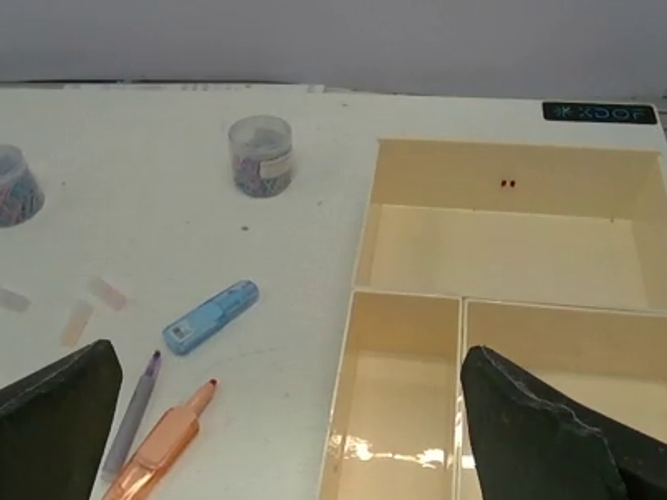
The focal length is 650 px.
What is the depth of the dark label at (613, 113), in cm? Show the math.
True size ≈ 10.9 cm
Opposite edges: (543, 111), (654, 115)
Size in the image = √((654 - 543)² + (115 - 111)²) = 111 px
Distance = focal length · true size / size in the image = 650 · 10.9 / 111 = 63.8 cm
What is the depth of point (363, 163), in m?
0.64
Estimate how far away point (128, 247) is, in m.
0.59
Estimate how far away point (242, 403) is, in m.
0.47
